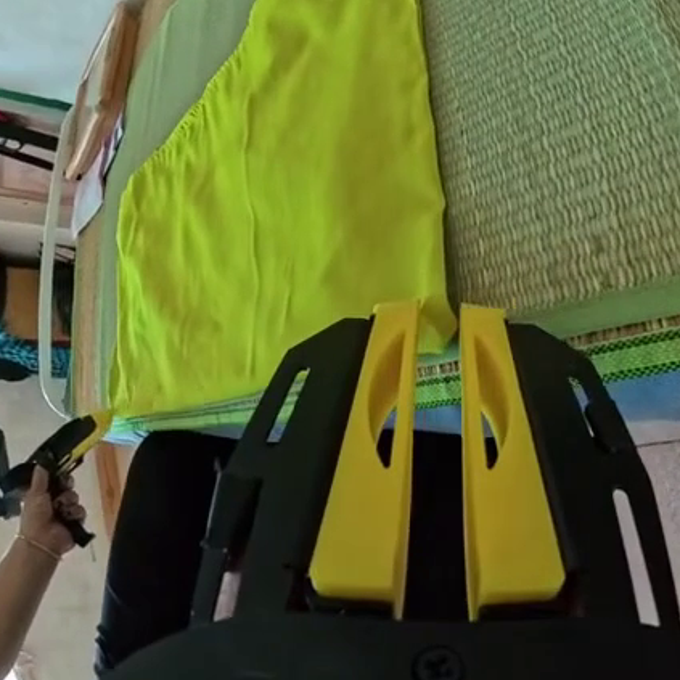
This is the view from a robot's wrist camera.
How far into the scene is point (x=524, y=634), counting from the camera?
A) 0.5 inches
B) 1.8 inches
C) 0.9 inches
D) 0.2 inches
B
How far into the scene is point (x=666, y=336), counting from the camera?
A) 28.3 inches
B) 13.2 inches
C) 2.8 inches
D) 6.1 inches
D
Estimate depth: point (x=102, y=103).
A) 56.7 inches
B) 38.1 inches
B
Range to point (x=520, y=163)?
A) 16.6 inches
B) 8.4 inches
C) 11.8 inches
B
